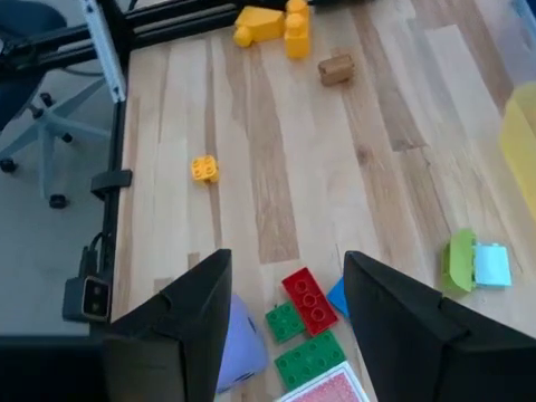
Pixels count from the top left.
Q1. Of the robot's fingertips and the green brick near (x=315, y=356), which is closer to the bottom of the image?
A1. the green brick near (x=315, y=356)

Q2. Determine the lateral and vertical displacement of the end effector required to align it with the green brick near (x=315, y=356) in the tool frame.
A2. right: 1.9 inches, down: 8.2 inches

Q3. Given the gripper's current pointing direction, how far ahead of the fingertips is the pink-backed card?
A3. 6.3 inches

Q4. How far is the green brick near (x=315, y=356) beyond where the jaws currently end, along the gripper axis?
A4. 7.1 inches

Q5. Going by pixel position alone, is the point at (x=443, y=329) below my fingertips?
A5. yes

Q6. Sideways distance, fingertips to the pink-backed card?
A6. right: 2.7 inches

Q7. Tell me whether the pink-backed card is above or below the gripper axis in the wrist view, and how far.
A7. down: 8.7 inches

